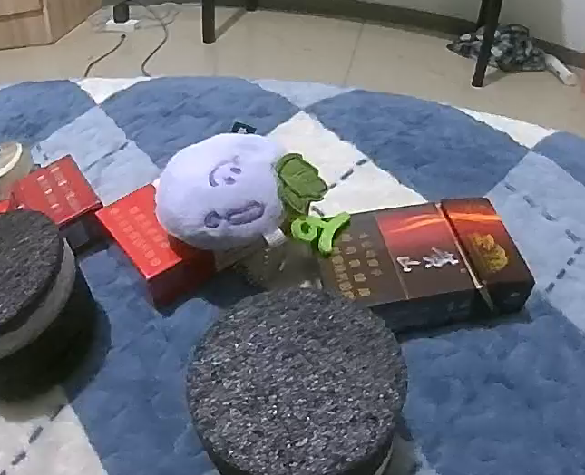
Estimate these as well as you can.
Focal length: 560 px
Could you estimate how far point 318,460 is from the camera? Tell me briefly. Point 318,460 sits about 0.6 ft away.
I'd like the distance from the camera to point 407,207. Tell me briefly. Roughly 1.0 ft.
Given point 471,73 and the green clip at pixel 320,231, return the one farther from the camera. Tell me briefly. Point 471,73 is further away.
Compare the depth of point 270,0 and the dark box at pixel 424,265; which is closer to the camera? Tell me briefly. Looks like the dark box at pixel 424,265.
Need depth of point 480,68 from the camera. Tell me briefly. 6.1 ft or so.
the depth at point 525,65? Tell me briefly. Point 525,65 sits about 6.6 ft away.
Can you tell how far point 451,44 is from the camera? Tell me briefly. It's about 6.8 ft away.
